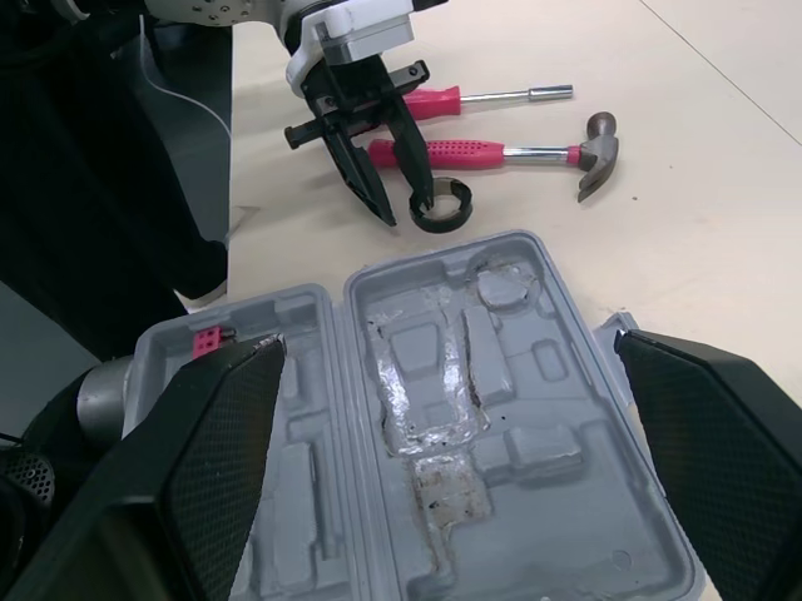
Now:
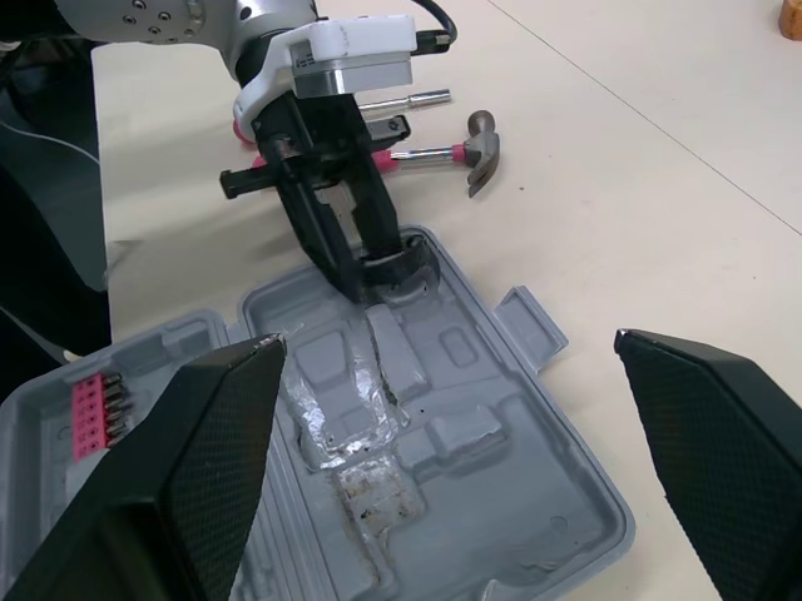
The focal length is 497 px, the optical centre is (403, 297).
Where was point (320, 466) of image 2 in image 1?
[398, 450]
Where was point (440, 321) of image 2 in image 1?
[535, 332]
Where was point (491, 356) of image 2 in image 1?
[582, 377]
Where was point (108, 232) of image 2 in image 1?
[232, 196]
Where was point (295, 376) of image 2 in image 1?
[388, 360]
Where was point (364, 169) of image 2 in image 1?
moved
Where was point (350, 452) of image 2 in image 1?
[428, 443]
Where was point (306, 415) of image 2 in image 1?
[392, 399]
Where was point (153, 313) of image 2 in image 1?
[267, 277]
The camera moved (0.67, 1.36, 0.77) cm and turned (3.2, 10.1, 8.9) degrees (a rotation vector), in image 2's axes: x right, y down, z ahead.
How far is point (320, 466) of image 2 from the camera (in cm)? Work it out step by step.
Same point in image 1: (398, 450)
Lens distortion: small
With the camera's turn undone = (398, 450) rotated by (-3.2, -10.1, -8.9) degrees = (336, 489)
Parallax in y = 489 - 466 = 23 px
Pixels from centre = 489 - 297 = 192 px
Depth = (focal length * move down - pixels from centre * move ahead) / parallax = (497 * 1.36 - 192 * 0.77) / 23 = (675.92 - 147.84) / 23 = 528.08 / 23 = 23.0 cm
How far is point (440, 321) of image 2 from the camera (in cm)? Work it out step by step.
Same point in image 1: (535, 332)
Lens distortion: small
With the camera's turn undone = (535, 332) rotated by (-3.2, -10.1, -8.9) degrees = (451, 345)
Parallax in y = 345 - 321 = 24 px
Pixels from centre = 345 - 297 = 48 px
Depth = (focal length * move down - pixels from centre * move ahead) / parallax = (497 * 1.36 - 48 * 0.77) / 24 = (675.92 - 36.96) / 24 = 638.96 / 24 = 26.6 cm
